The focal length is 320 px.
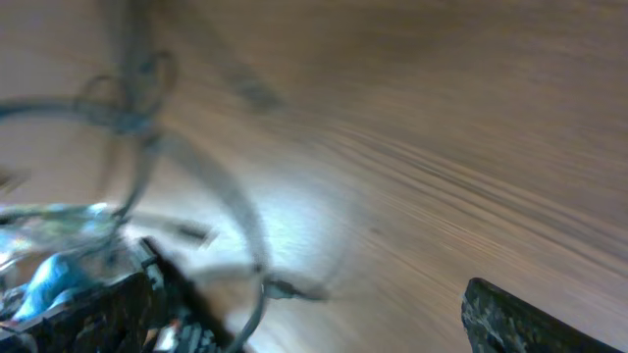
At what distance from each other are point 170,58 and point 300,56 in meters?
0.387

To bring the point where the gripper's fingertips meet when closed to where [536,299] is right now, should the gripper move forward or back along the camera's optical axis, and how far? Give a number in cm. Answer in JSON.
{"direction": "forward", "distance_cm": 14.2}

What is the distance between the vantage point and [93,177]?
35.77 inches

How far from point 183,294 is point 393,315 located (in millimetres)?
399

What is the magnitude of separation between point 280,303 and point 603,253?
1.098 ft

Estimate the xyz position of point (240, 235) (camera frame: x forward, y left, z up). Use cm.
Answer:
(47.8, 10.5, -9.0)

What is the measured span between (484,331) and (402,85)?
270 mm

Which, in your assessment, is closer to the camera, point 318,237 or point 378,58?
point 378,58

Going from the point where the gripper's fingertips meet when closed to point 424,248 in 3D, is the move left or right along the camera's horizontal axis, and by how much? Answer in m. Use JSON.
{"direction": "right", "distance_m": 0.105}

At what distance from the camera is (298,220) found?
400mm

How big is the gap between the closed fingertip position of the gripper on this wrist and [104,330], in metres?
0.052

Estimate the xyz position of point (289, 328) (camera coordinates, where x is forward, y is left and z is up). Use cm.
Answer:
(40.4, 2.7, -19.5)

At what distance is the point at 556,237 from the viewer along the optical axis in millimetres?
231

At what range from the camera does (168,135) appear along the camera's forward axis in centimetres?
65.0

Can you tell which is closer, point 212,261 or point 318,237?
point 318,237

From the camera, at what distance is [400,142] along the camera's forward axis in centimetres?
31.5

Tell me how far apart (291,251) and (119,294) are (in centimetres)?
33.5

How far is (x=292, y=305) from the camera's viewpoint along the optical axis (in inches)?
15.85

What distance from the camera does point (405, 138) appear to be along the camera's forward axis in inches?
12.24

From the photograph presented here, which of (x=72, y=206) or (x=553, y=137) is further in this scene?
(x=72, y=206)

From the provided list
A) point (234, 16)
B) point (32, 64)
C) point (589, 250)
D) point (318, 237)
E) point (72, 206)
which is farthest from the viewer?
point (72, 206)

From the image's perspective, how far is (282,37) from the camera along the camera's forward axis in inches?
17.17

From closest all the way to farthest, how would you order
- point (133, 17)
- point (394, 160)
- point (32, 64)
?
point (394, 160) < point (32, 64) < point (133, 17)

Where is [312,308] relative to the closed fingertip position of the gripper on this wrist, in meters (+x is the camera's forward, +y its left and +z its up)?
(0.285, -0.002, -0.124)

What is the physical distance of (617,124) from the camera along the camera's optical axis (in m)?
0.212

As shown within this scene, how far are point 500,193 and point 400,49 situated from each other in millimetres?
167

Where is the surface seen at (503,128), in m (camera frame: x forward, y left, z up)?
(0.256, -0.156, 0.038)
